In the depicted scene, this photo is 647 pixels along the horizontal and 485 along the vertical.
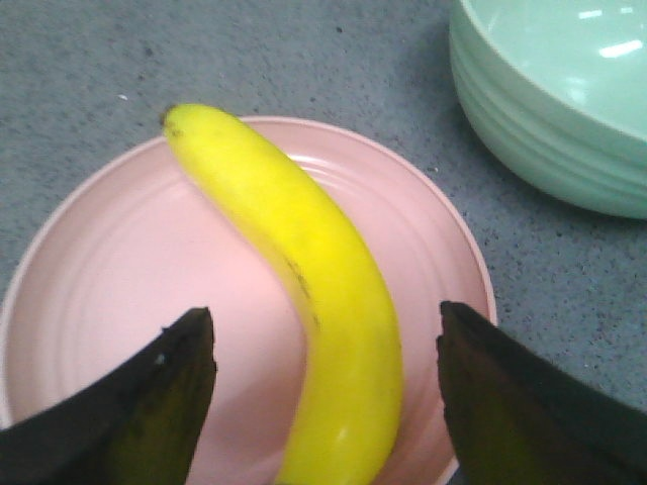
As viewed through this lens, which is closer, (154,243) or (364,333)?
(364,333)

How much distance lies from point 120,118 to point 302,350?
0.550ft

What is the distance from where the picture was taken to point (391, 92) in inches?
11.98

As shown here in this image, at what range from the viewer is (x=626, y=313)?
23.9cm

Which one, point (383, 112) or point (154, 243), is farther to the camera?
point (383, 112)

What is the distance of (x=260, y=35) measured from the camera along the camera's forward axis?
0.33m

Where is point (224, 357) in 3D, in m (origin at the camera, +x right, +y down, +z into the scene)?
(-0.042, 0.058, 0.214)

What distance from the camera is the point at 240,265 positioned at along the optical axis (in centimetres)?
23.6

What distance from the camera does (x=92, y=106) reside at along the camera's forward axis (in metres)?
0.28

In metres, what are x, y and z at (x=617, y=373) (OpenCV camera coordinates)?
(0.130, 0.067, 0.223)

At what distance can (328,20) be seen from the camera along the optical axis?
337mm

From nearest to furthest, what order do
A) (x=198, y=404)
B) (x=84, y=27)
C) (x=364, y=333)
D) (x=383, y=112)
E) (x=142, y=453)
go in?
(x=142, y=453) → (x=198, y=404) → (x=364, y=333) → (x=383, y=112) → (x=84, y=27)

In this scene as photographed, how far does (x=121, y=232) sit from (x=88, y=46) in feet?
0.47

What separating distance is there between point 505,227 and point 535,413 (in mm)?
201

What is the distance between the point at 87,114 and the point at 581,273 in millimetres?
276

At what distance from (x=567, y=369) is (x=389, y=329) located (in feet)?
0.33

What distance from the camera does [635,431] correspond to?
6.3cm

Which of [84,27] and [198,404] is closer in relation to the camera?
[198,404]

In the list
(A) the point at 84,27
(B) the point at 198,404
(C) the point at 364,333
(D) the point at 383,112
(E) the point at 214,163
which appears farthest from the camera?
(A) the point at 84,27

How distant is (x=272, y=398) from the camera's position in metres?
0.21

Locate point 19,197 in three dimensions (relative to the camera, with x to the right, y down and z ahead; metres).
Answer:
(-0.152, -0.012, 0.252)

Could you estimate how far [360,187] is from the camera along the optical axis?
0.25m

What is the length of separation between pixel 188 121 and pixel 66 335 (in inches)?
4.01
